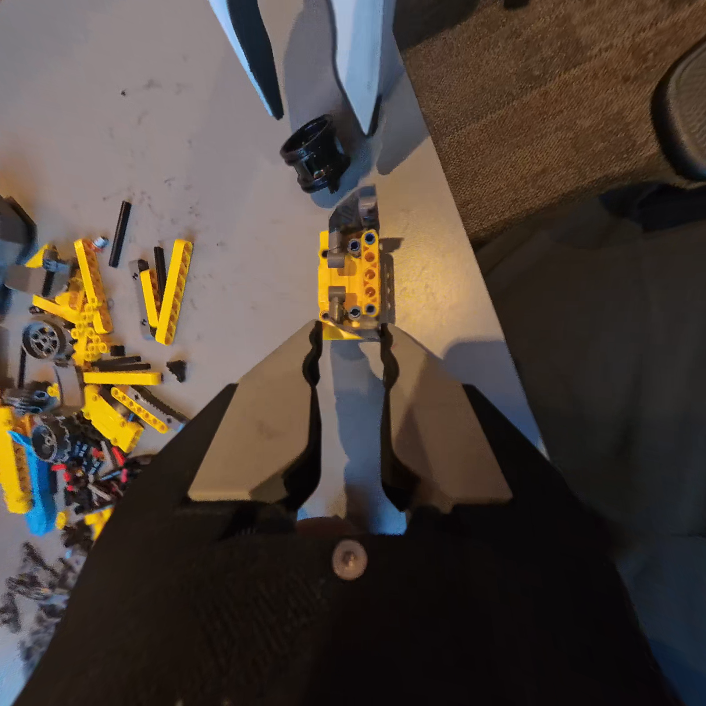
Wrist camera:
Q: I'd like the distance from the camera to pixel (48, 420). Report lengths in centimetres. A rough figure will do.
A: 21 cm.
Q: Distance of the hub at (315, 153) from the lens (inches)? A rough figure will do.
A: 6 in.
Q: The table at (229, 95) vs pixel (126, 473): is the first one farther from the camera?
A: No.
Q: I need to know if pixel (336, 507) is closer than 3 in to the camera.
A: No.
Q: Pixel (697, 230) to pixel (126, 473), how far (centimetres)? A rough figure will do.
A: 45 cm.
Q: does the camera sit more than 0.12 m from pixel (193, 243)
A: Yes.
